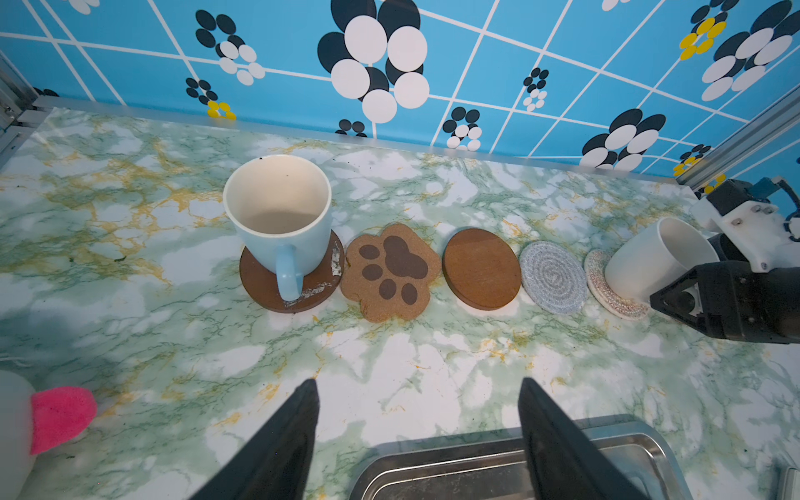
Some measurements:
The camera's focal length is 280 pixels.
Prompt: If you were aiming the camera, would you swing it left or right to put the white mug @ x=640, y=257 dead centre? Return JSON.
Response: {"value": "right"}

Prompt: On a round trip from its current spot to the white mug and back, does the gripper's outbound leg head left in the camera view? Return JSON.
Response: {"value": "no"}

Prompt: If the wrist camera were rolled a full turn about its viewing axis before the shot, which side of the light blue cup would the brown disc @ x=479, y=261 appear on, left or right? Return JSON.
Response: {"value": "right"}

Prompt: In pixel coordinates, is x of the brown disc minus x of the light blue cup negative or positive? Return JSON.
Response: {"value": "positive"}

